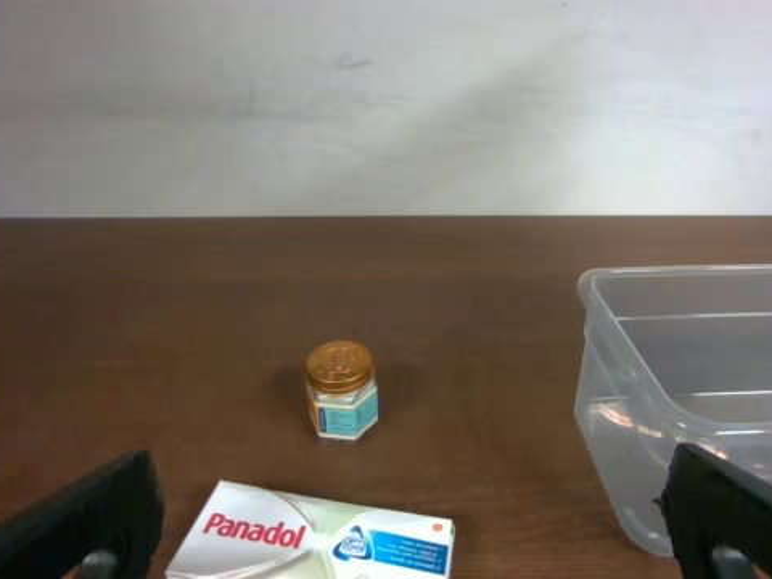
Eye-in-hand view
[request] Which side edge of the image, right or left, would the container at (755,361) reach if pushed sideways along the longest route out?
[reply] left
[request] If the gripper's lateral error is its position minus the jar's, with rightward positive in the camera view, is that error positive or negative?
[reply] positive
